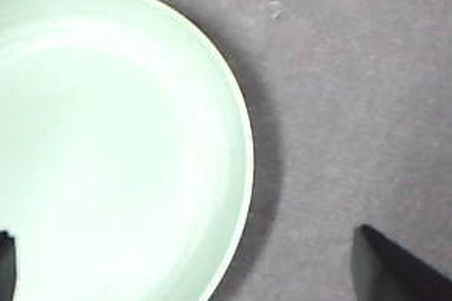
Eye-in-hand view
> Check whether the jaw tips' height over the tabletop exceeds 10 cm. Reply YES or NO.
YES
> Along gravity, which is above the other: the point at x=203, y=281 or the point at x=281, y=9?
the point at x=203, y=281
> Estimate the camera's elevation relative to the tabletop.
31.9 cm
